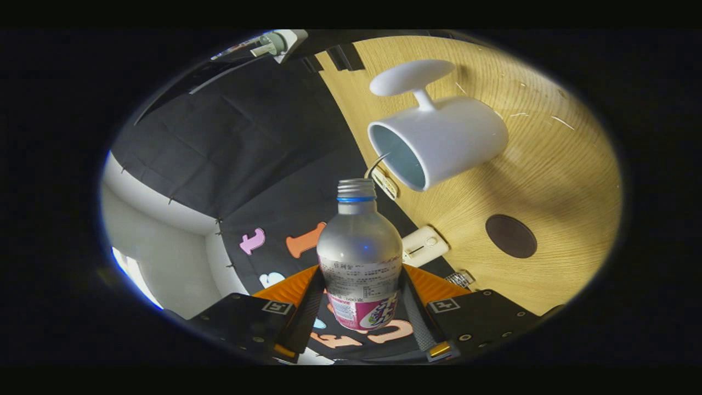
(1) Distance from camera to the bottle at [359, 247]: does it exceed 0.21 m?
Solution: no
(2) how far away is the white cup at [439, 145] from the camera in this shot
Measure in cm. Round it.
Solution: Roughly 9 cm.
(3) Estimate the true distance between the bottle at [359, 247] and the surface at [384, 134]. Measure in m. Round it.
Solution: Somewhere around 0.10 m.
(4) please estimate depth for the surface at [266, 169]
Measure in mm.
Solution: I'd say 833 mm.
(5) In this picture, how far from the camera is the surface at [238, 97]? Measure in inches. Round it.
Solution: Roughly 17 in from the viewpoint.
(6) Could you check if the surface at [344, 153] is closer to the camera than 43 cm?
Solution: no
